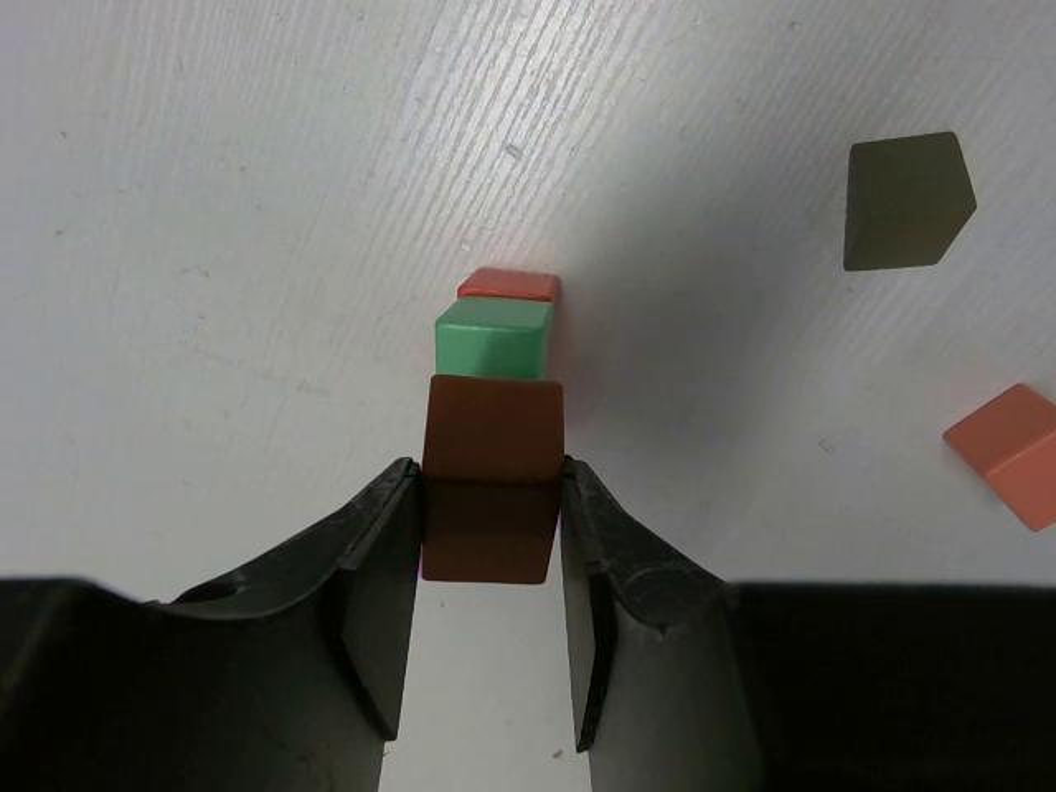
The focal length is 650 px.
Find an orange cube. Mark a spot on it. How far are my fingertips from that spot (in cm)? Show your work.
Where the fingertips would meet: pixel (492, 475), depth ≈ 14.9 cm
Orange cube: pixel (512, 284), depth ≈ 21.2 cm
Forward = object depth - fingertip depth = 21.2 - 14.9 = 6.3 cm
Right of the fingertips ≈ 0.4 cm
Down from the fingertips ≈ -5.5 cm
Total distance = √(forward² + right² + down²) = √(6.3² + 0.4² + (-5.5)²) = 8.4 cm
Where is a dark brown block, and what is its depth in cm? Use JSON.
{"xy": [489, 532], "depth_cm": 14.4}
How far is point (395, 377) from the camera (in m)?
0.251
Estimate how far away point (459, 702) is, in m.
0.313
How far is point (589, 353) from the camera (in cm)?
23.6
